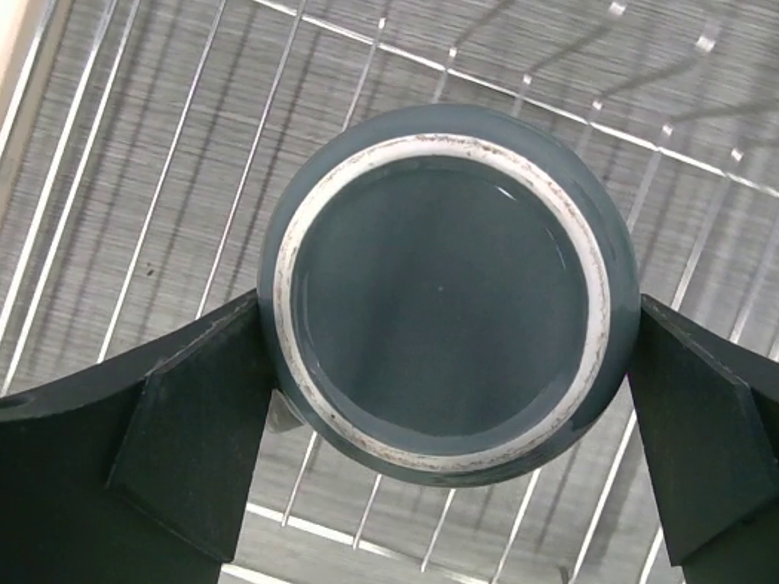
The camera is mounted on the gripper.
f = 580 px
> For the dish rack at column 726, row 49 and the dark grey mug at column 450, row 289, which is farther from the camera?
The dish rack
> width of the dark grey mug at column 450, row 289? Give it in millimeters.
79 millimeters
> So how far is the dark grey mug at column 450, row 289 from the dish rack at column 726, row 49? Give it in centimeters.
20 centimeters
